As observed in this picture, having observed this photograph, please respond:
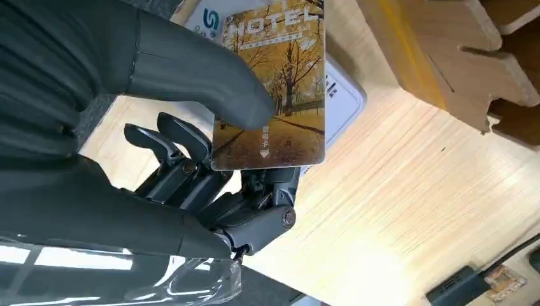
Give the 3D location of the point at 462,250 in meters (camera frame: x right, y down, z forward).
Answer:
(0.236, 0.117, 0.335)

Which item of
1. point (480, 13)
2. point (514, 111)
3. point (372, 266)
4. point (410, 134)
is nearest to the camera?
point (480, 13)

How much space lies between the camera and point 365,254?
1.002ft

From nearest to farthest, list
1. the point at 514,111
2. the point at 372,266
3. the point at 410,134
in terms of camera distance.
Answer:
1. the point at 514,111
2. the point at 410,134
3. the point at 372,266

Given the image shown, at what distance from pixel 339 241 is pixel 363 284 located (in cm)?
9.0

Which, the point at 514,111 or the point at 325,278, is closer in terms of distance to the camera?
the point at 514,111

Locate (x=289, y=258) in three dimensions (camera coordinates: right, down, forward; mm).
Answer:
(19, 107, 284)

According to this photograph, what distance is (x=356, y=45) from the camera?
7.68 inches

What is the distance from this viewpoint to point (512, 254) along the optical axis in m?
0.34

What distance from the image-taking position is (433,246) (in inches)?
12.64

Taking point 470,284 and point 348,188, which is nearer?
point 348,188

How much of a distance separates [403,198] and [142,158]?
24.3 centimetres

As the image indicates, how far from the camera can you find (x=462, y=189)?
285 millimetres

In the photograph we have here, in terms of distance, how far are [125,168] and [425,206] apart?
28.7 centimetres

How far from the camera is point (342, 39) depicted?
0.629 feet

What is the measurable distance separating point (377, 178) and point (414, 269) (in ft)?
0.54

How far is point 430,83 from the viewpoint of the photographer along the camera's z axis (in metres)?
0.17

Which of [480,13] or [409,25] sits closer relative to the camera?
[480,13]

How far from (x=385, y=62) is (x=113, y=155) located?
21.6cm

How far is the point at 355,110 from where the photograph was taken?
194 millimetres

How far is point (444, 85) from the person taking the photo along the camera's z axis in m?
0.15

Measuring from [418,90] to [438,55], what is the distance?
5.7 centimetres

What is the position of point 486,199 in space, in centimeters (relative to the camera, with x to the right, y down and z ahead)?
(23.6, 4.8, 29.9)
